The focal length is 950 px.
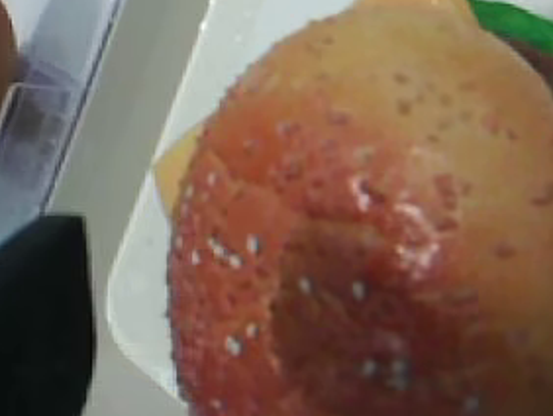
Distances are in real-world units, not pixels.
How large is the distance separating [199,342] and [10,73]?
183mm

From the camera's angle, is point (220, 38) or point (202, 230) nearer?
point (202, 230)

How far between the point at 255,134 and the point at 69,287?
49 mm

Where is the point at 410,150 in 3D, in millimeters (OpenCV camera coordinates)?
(19, -8, 136)

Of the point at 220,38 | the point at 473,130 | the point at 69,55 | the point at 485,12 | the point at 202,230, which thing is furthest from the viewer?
the point at 69,55

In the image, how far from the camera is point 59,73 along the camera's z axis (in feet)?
1.048

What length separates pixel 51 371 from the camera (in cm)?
11.3

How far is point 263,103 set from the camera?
156mm

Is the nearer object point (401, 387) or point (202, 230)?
point (401, 387)

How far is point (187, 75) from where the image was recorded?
28.5 centimetres

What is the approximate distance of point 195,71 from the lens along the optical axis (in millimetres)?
283

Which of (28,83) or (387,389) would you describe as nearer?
(387,389)

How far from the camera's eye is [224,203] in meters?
0.161

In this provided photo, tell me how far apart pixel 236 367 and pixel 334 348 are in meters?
0.021

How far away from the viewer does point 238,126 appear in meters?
0.161

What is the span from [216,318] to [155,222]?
136 mm

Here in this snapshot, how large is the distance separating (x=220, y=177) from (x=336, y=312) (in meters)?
0.034

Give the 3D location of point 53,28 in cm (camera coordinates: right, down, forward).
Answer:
(-7.4, -6.0, 32.3)

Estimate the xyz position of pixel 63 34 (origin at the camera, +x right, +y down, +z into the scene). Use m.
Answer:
(-0.070, -0.058, 0.320)

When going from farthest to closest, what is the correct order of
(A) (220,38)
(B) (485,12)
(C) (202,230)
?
(A) (220,38) > (B) (485,12) > (C) (202,230)

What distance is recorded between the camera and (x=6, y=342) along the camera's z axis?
10.1cm

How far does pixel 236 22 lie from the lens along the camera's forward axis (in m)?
0.273

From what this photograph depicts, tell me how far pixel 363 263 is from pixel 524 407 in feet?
0.094
